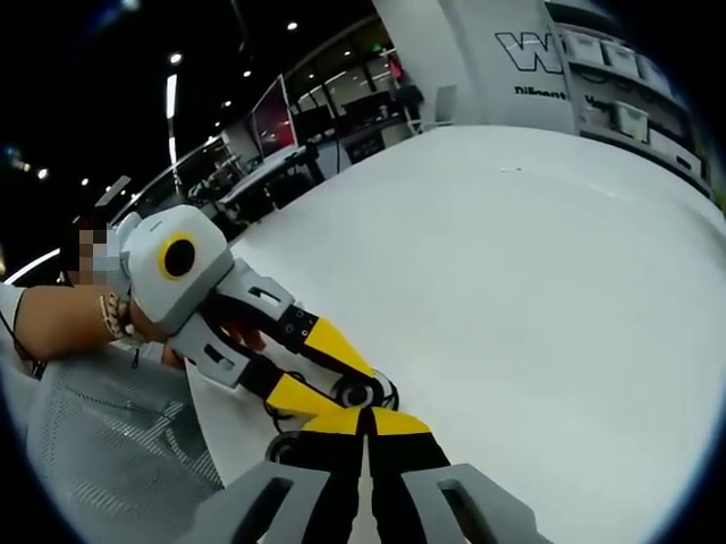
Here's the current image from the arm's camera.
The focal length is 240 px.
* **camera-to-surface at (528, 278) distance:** 17.5 centimetres.
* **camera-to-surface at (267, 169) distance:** 54.3 centimetres.
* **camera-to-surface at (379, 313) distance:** 20.6 centimetres.
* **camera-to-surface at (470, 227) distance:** 25.4 centimetres.
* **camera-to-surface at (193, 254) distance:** 11.6 centimetres.
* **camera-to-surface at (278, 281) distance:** 30.2 centimetres.
